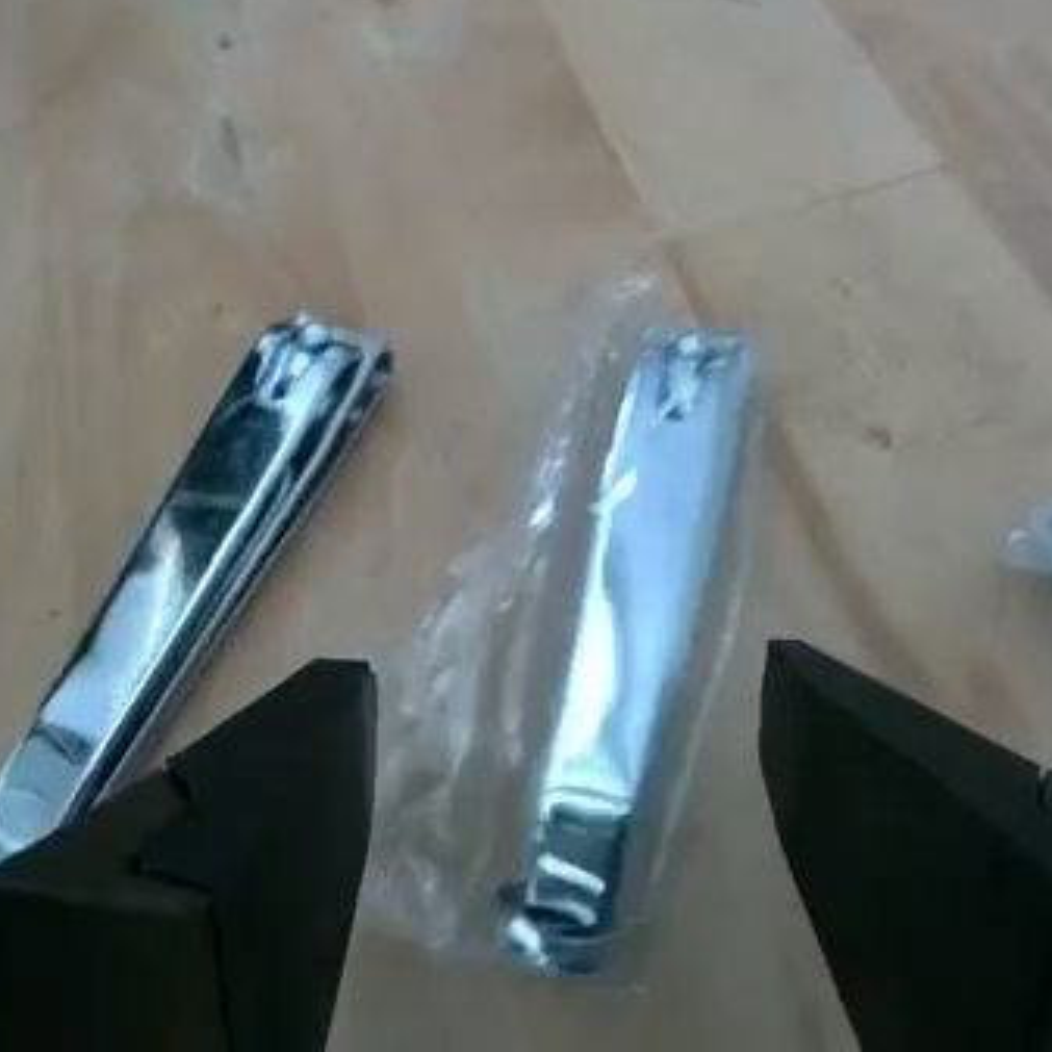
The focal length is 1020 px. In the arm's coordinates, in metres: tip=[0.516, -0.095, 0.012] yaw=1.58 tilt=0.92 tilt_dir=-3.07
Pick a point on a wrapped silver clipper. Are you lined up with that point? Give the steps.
Wrapped silver clipper: pixel (619, 647)
Going straight down, the gripper lands at: (563, 695)
Error right in the picture ~ 0.006 m
Error up in the picture ~ 0.006 m
Picture right, in the arm's axes = (cos(yaw), sin(yaw)) = (cos(1.58), sin(1.58)) = (-0.009, 1.000)
Picture up, in the arm's axes = (-sin(yaw), cos(yaw)) = (-1.000, -0.009)
Move = error right * picture right + error up * picture up = 0.006 * (-0.009, 1.000) + 0.006 * (-1.000, -0.009) = (-0.006, 0.006) m
New position = tip + move = (0.516, -0.095) + (-0.006, 0.006) = (0.510, -0.089) m
Distance to move = sqrt((-0.006)**2 + 0.006**2) = 0.008 m
Lined up (within 0.02 m)? 0.008 < 0.02, so yes
